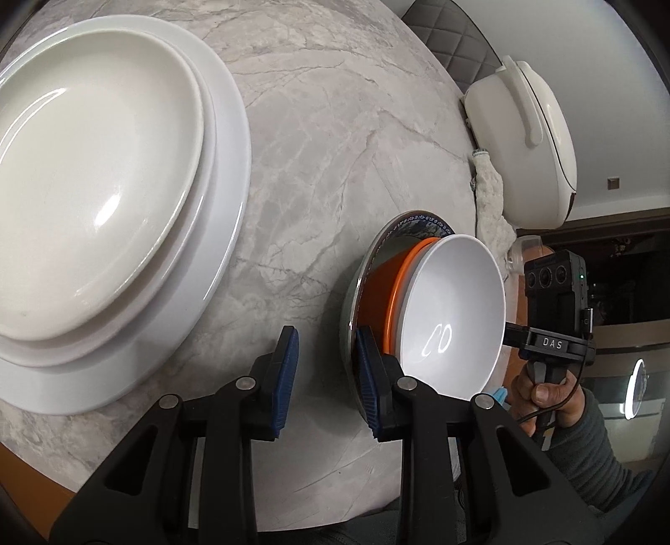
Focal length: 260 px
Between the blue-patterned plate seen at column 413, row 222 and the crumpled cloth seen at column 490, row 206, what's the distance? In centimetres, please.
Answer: 26.0cm
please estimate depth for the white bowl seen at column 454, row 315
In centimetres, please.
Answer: 16.5cm
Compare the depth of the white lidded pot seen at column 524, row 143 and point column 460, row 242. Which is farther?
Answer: the white lidded pot seen at column 524, row 143
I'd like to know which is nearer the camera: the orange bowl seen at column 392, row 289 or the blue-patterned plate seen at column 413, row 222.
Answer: the orange bowl
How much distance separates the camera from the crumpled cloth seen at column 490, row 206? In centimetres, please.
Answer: 31.8cm
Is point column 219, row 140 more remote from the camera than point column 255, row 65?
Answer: no
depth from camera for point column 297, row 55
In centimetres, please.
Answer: 16.1cm
